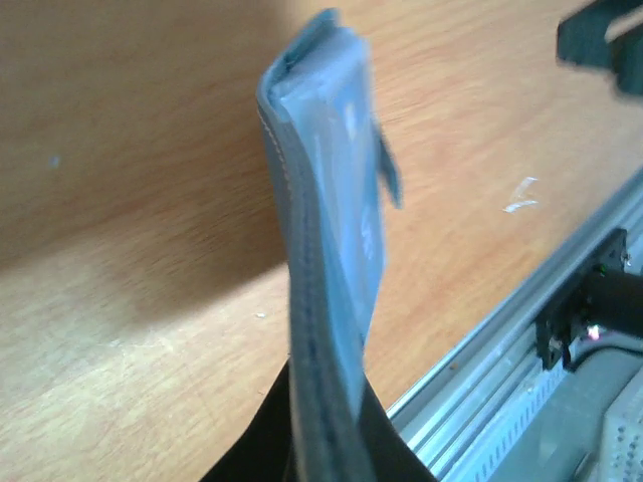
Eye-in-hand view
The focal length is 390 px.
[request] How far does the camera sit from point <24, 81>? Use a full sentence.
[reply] The z-distance from the camera to point <24, 81> is 4.3 inches.
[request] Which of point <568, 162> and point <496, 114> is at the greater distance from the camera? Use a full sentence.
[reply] Comparing point <496, 114> and point <568, 162>, the more distant object is point <568, 162>.
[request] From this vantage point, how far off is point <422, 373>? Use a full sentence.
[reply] Relative to the camera, point <422, 373> sits at a depth of 10.4 inches.
